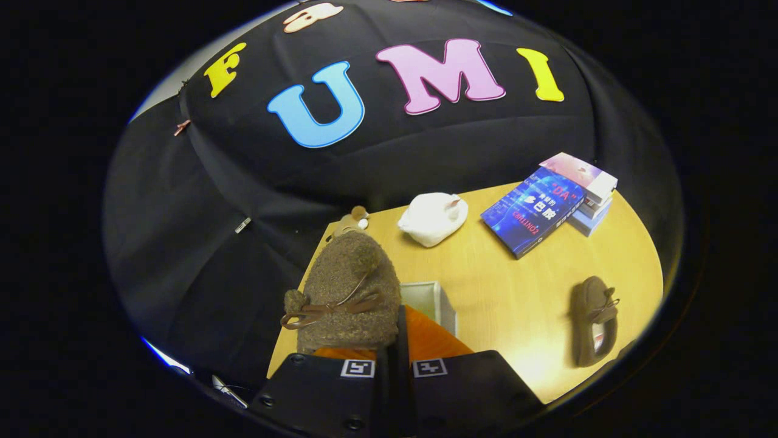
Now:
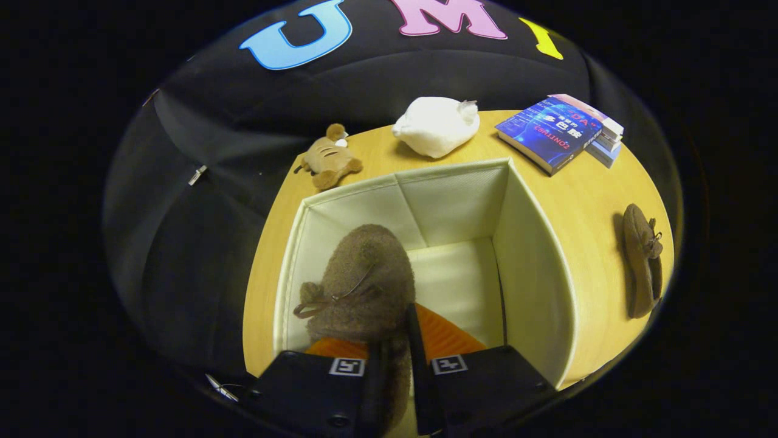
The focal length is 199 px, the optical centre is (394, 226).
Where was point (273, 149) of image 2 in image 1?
[308, 213]
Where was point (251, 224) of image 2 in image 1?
[285, 271]
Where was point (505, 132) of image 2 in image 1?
[487, 220]
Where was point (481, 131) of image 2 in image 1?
[469, 218]
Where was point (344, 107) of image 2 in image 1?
[365, 187]
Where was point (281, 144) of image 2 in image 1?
[315, 210]
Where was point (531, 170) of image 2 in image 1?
[502, 255]
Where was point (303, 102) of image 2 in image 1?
[333, 180]
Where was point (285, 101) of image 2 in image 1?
[317, 177]
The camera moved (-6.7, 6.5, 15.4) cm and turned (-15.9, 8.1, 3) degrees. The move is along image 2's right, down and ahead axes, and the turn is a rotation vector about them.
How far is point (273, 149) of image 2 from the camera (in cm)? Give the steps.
Match in image 1: (308, 213)
Lens distortion: too large to triangulate
Depth by eye ≈ 59.9 cm
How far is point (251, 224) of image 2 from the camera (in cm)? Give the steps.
Match in image 1: (285, 271)
Lens distortion: too large to triangulate
Depth by eye ≈ 70.3 cm
